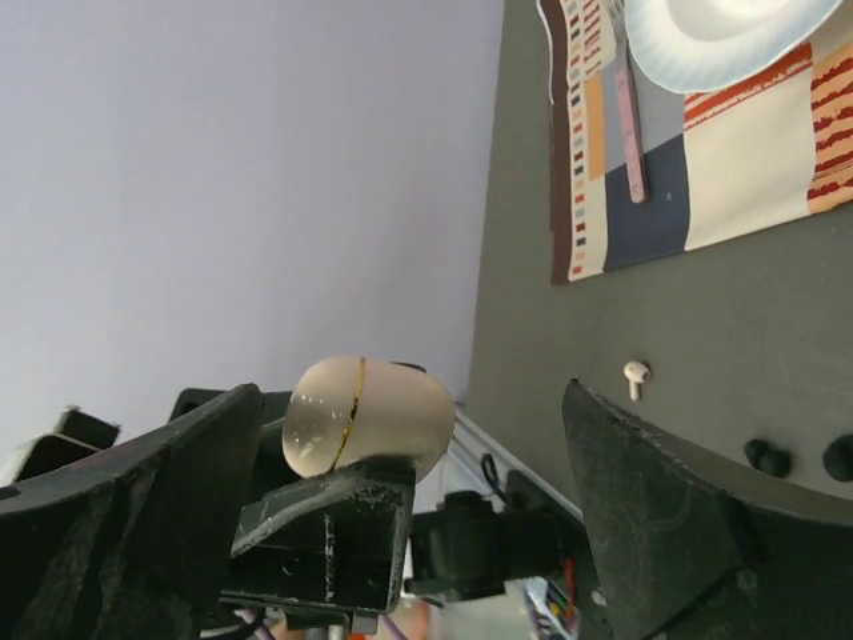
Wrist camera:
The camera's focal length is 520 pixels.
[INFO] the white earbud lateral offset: Right by 17.1 cm
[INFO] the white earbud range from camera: 40.9 cm
